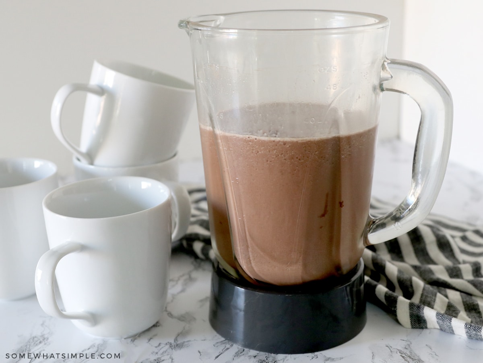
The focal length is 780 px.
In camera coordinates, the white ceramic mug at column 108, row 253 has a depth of 51.8 centimeters.
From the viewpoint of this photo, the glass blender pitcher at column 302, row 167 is 48.8 centimeters away.
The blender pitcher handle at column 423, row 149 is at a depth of 51.5 centimeters.
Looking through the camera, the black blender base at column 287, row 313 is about 51.9 centimeters away.
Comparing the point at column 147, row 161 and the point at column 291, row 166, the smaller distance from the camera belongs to the point at column 291, row 166.
